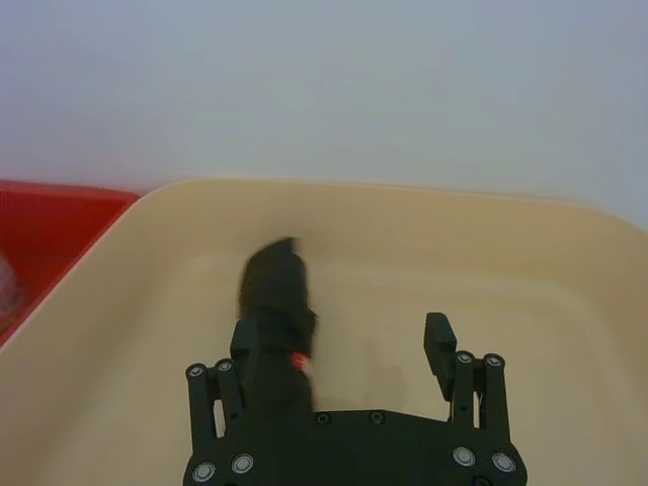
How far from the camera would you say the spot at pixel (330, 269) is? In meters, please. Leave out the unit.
0.334
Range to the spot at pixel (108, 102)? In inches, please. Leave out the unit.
11.0
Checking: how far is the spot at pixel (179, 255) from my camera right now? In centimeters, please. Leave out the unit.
32.2
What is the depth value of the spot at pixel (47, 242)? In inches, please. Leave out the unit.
13.1
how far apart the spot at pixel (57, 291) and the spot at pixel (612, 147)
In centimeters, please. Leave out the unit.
36.2
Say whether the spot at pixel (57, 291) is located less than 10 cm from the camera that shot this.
nope
